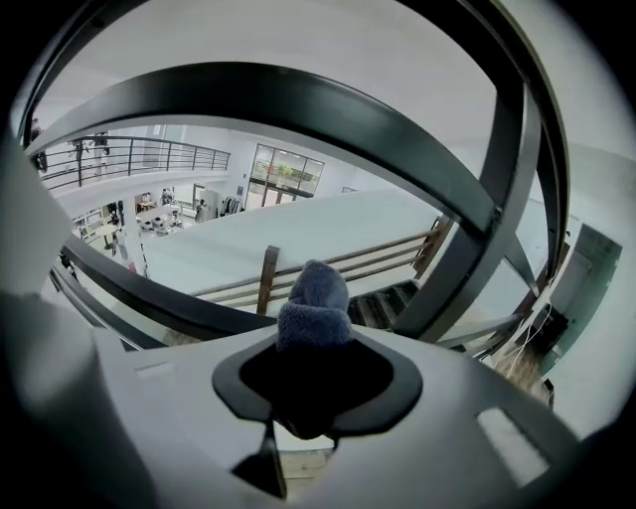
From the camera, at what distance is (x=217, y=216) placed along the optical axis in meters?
7.11

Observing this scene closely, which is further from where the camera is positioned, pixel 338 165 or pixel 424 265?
pixel 338 165

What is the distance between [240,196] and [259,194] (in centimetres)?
97.8

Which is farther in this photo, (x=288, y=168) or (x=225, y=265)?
(x=288, y=168)

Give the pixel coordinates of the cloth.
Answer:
(312, 293)

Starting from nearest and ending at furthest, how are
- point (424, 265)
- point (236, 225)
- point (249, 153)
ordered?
point (236, 225) < point (424, 265) < point (249, 153)

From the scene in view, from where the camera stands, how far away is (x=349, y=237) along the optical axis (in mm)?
1689

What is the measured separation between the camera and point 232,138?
18.328 feet

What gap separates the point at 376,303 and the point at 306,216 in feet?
4.59

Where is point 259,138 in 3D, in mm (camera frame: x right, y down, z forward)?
(-2884, -5131, 5714)

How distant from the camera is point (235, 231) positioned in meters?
1.56

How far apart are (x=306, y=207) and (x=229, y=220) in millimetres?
886

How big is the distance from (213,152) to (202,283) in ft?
19.39

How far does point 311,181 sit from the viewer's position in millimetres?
7239

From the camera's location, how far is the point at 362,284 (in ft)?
6.42

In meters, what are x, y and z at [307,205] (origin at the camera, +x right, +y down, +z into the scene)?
(-0.153, -0.462, 1.517)

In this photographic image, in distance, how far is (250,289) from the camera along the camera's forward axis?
188.3cm

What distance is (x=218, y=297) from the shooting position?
1909mm
